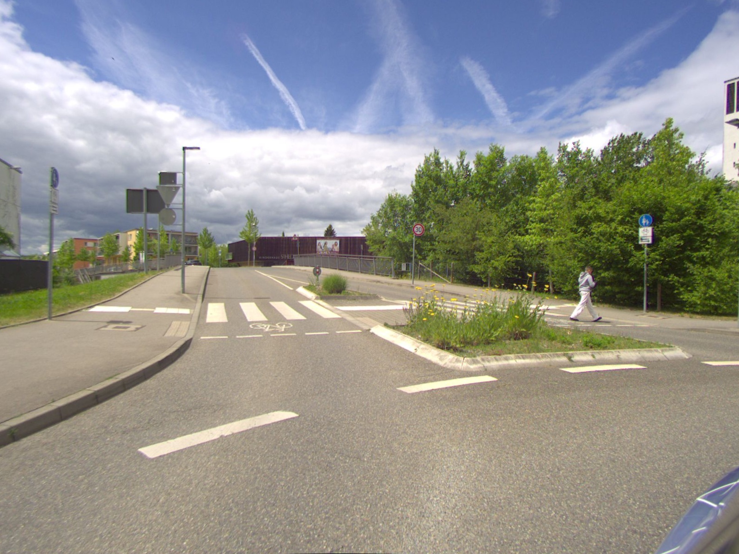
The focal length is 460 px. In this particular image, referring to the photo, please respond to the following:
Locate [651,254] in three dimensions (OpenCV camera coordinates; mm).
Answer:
(9352, -729, 15827)

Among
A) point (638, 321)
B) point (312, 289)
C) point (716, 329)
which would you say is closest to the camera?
point (716, 329)

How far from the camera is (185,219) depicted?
622 inches

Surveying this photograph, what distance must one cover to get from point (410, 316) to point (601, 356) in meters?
3.72

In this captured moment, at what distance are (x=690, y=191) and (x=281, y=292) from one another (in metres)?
14.7

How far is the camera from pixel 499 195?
29.5 m

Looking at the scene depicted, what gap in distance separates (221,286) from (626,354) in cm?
1654

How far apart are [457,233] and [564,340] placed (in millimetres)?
14600

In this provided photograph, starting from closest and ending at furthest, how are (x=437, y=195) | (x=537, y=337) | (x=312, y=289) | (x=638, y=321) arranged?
1. (x=537, y=337)
2. (x=638, y=321)
3. (x=312, y=289)
4. (x=437, y=195)

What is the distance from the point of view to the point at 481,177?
30.2 m

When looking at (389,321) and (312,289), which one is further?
(312,289)

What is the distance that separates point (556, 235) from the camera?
73.2ft

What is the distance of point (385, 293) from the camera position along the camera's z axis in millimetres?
18918

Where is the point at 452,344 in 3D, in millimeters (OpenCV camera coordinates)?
(1367, 1064, 7670)

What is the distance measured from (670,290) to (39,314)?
18900 mm

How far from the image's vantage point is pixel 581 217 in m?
18.4

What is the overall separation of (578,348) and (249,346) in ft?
18.2

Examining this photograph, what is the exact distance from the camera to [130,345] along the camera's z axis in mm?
7226

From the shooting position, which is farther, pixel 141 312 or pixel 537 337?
pixel 141 312

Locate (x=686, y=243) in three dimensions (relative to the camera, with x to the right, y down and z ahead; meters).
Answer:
(10.67, -1.09, 16.12)

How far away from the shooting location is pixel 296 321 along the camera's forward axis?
11046 mm

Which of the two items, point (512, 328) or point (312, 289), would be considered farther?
point (312, 289)

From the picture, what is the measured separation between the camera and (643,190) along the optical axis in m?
16.8
